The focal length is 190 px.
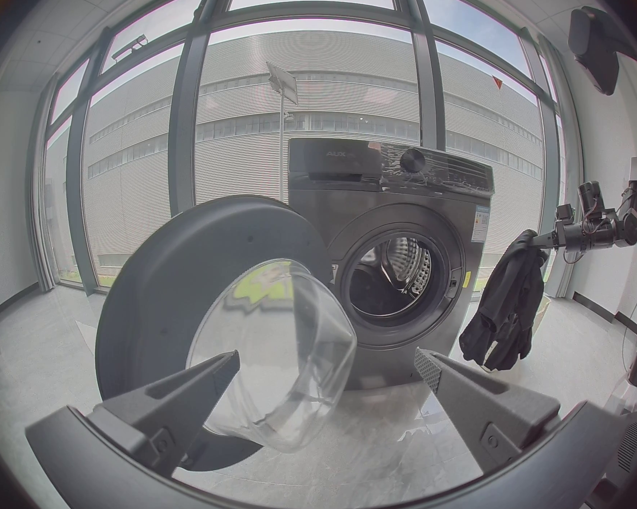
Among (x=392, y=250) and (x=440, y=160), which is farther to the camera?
(x=392, y=250)

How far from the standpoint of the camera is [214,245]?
0.170 m

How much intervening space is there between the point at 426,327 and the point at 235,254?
2.021 ft

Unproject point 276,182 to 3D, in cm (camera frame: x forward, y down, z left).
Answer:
(104.5, -42.1, 24.6)

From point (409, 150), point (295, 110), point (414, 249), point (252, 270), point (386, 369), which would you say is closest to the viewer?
point (252, 270)

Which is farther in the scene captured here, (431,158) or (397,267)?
(397,267)

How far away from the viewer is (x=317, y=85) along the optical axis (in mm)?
870

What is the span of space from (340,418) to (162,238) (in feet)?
2.391

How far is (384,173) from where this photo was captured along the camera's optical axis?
40.2cm

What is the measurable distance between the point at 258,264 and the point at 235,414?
9.27 inches

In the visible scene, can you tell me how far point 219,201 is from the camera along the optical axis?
186 millimetres

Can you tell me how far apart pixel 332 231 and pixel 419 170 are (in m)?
0.263

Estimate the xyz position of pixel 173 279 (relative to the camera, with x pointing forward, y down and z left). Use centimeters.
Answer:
(13.4, 2.0, 12.3)

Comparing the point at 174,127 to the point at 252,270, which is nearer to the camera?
the point at 252,270

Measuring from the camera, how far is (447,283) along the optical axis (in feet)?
1.648

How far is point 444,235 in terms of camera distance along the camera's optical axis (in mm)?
460

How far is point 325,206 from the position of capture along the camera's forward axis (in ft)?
1.418

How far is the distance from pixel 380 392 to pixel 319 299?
0.602 metres

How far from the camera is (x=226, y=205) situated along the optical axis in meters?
0.187

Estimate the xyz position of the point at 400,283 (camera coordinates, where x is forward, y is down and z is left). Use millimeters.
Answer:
(810, 133, -376)

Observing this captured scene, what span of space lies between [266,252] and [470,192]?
541 mm

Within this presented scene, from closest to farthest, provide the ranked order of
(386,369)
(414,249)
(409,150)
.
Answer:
(409,150) < (386,369) < (414,249)

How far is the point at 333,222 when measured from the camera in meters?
0.444
